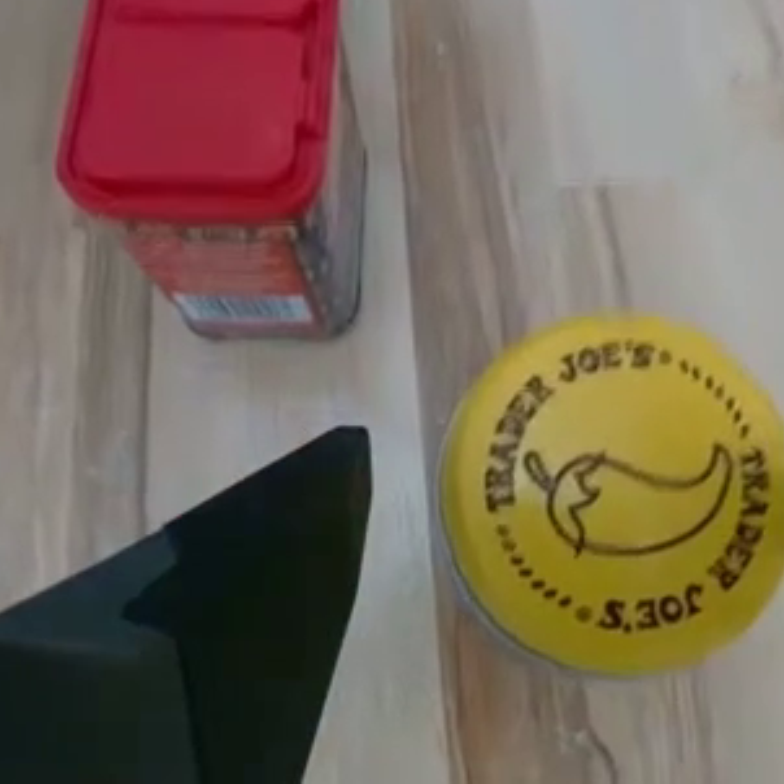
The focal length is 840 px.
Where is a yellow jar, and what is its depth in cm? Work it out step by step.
Position in the image: (621, 494)
Edge pixels: (619, 315), (619, 673)
Size in the image = 673 − 315 = 358 px
True size ≈ 4.8 cm
Depth = focal length × true size ÷ size in the image = 840 × 4.8 ÷ 358 = 11.3 cm
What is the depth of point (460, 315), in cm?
23.3
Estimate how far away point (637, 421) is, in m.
0.115
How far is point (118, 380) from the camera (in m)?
0.220
